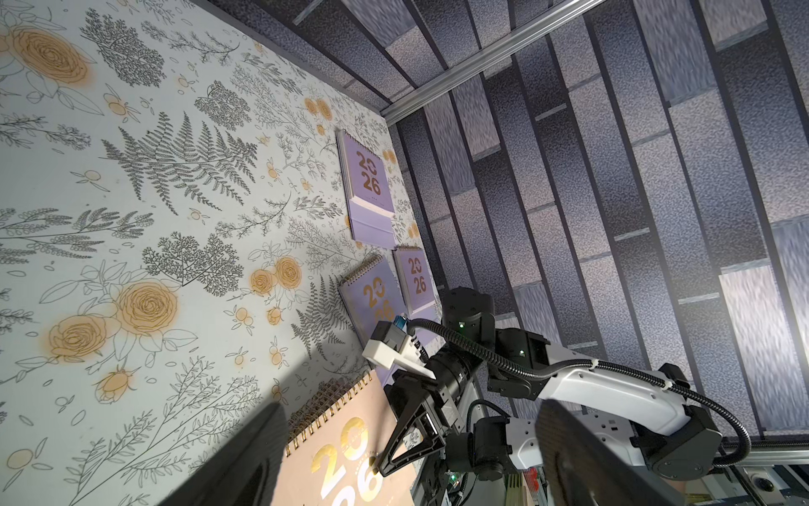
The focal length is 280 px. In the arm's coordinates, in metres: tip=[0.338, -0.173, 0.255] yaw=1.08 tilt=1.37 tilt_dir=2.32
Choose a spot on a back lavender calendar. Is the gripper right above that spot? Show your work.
Back lavender calendar: pixel (369, 290)
Spot straight below the gripper: (105, 465)
Error right in the picture ≈ 0.229 m
Error up in the picture ≈ 0.253 m
Picture right, in the arm's axes = (cos(yaw), sin(yaw)) = (cos(1.08), sin(1.08)) = (0.471, 0.882)
Picture up, in the arm's axes = (-sin(yaw), cos(yaw)) = (-0.882, 0.471)
Move = error right × picture right + error up × picture up = 0.229 × (0.471, 0.882) + 0.253 × (-0.882, 0.471) = (-0.115, 0.321) m
Target = tip + move = (0.338, -0.173) + (-0.115, 0.321) = (0.223, 0.148) m
Distance to move = √((-0.115)² + 0.321²) = 0.341 m
Lined up (within 0.02 m)? 0.341 ≥ 0.02, so no
